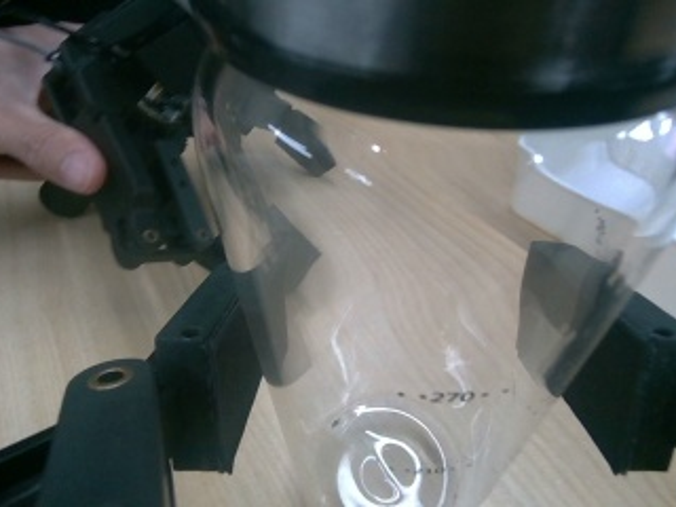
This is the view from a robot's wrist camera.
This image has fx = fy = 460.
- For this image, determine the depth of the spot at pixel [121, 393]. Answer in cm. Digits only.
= 6
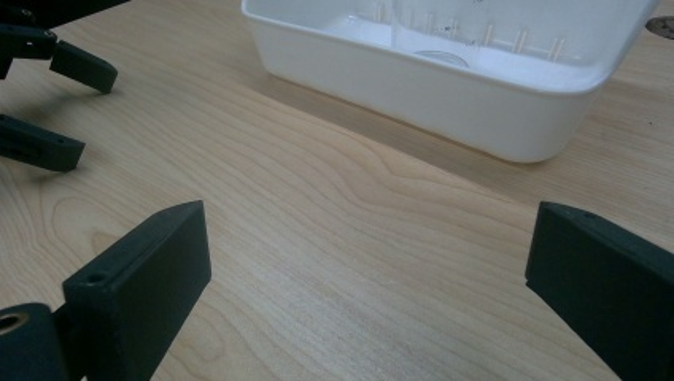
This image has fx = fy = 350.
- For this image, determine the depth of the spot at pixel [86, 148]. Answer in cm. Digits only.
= 23
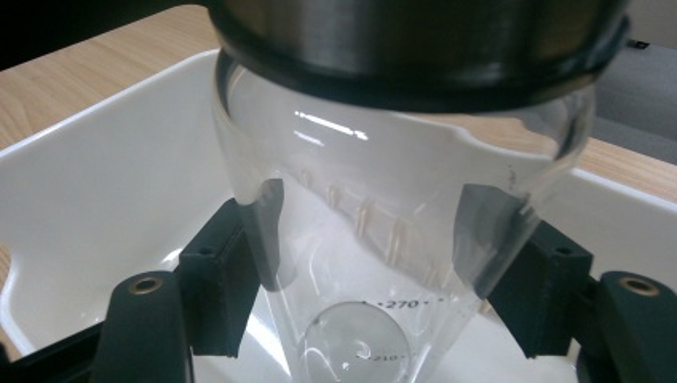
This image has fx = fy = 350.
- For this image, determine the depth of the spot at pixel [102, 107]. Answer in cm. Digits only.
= 14
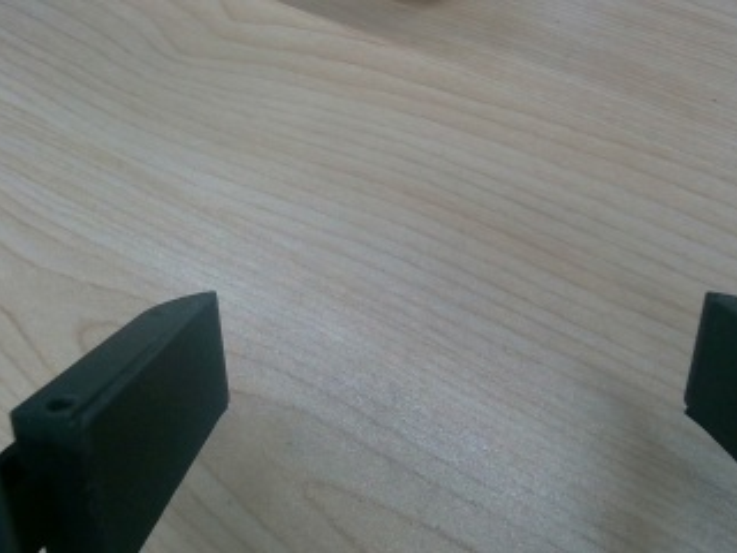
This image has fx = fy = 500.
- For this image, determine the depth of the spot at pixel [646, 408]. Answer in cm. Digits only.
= 11
